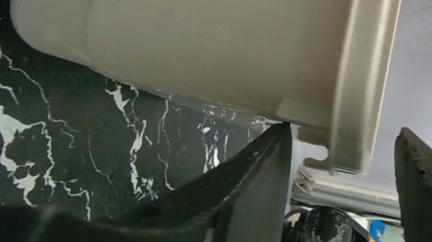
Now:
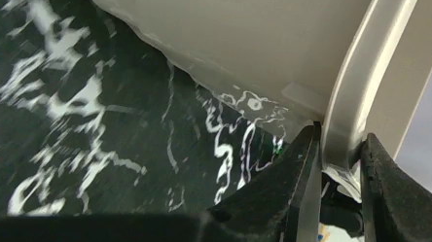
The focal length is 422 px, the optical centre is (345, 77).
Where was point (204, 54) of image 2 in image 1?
moved
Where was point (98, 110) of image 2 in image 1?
moved
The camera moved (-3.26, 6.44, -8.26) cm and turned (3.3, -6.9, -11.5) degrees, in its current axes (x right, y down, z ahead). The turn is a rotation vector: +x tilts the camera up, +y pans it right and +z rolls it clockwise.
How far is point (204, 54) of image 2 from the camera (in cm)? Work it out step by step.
Match in image 1: it moved, so can't triangulate
Estimated depth ≈ 15.6 cm
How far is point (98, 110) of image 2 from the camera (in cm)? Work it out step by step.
Match in image 1: it moved, so can't triangulate
Estimated depth ≈ 22.5 cm
